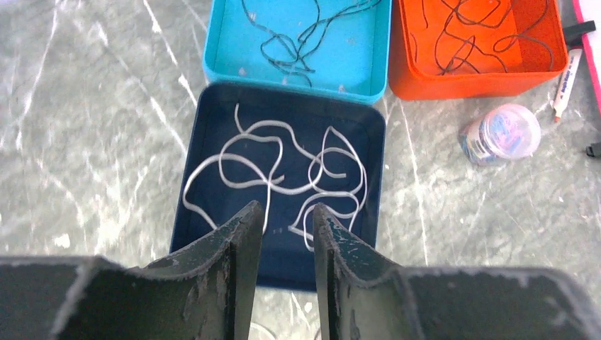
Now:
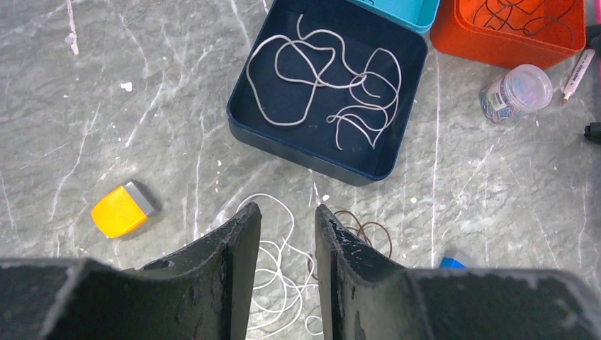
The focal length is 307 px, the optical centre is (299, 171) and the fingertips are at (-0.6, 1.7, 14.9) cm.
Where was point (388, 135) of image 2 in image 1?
[364, 218]
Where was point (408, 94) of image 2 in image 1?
[375, 170]
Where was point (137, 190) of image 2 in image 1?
out of view
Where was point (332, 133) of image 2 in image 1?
[299, 233]
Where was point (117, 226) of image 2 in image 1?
out of view
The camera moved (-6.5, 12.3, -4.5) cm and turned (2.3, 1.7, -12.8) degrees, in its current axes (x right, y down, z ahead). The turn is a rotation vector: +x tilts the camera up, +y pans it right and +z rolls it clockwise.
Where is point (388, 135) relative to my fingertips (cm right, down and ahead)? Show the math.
In image 1: (364, 218)
Lens distortion: small
Without the rotation = (364, 218) rotated by (-2.3, -1.7, 12.8) degrees = (342, 243)
Shift in y = 243 - 135 = 108 px
Pixels from centre = 243 - 171 = 72 px
Depth = (focal length × move down - pixels from centre × move ahead) / shift = (307 × 12.3 - 72 × (-4.5)) / 108 = (3776.1 - (-324)) / 108 = 4100.1 / 108 = 38.0 cm
Right of the camera = (x - centre x) × depth / focal length = (388 - 299) × 38.0 / 307 = 11.0 cm
Down from the camera = (y - centre y) × depth / focal length = (135 - 171) × 38.0 / 307 = -4.5 cm
Offset = (right, down, depth) - fingertips = (11.0, -4.5, 38.0) - (-0.6, 1.7, 14.9) = (11.6, -6.2, 23.1) cm
Between the fingers? no
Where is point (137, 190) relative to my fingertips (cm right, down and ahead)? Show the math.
In image 1: out of view, so can't triangulate
Estimated depth ≈ 30.7 cm
Right of the camera = (x - centre x) × depth / focal length = (137 - 299) × 30.7 / 307 = -16.2 cm
Down from the camera = (y - centre y) × depth / focal length = (190 - 171) × 30.7 / 307 = 1.9 cm
Offset = (right, down, depth) - fingertips = (-16.2, 1.9, 30.7) - (-0.6, 1.7, 14.9) = (-15.6, 0.2, 15.8) cm
Between the fingers? no
